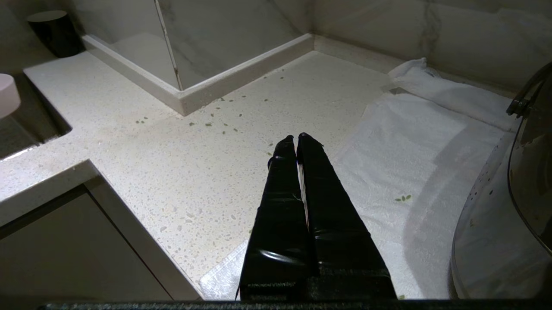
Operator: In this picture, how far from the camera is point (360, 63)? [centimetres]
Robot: 67.8 cm
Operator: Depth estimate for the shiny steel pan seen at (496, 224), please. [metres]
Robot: 0.199 m
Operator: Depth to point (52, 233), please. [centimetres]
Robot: 49.5 cm
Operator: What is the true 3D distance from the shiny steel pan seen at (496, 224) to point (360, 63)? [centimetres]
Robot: 55.4 cm
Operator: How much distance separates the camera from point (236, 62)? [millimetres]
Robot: 602 mm
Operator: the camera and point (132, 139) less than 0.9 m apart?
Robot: yes
